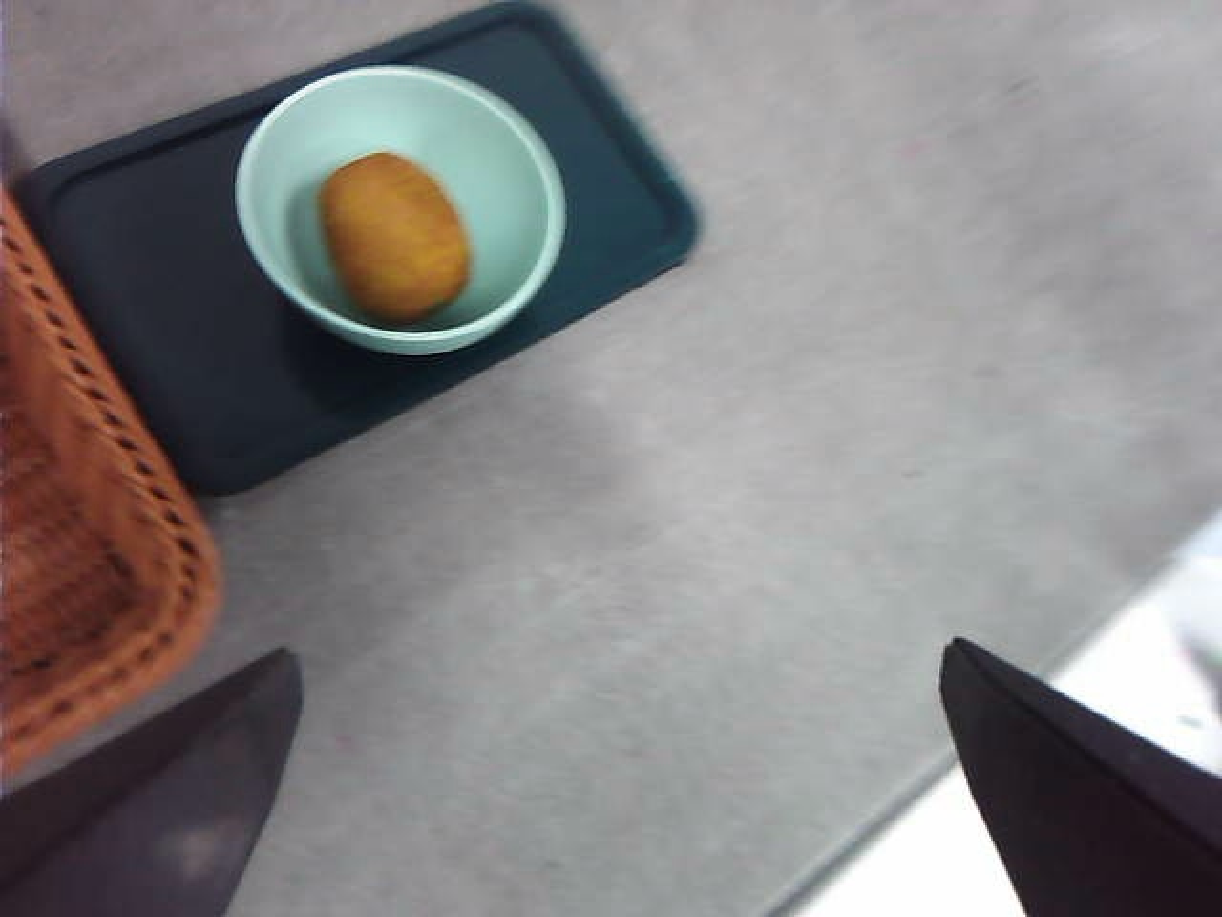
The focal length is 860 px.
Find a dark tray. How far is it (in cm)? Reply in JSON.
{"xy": [243, 390], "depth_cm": 36.1}
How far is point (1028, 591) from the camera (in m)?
0.41
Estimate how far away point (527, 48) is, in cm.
44.7
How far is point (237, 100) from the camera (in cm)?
40.1
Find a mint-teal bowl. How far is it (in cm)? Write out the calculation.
Location: (426, 115)
Edge pixels: (292, 94), (515, 316)
Span in the image = sqrt((515 - 292)^2 + (316 - 94)^2) = 315 px
True span ≈ 12.6 cm
Distance from the camera = focal length * true span / span in the image = 860 * 12.6 / 315 = 34.4 cm
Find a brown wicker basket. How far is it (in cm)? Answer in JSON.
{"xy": [107, 554], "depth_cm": 31.8}
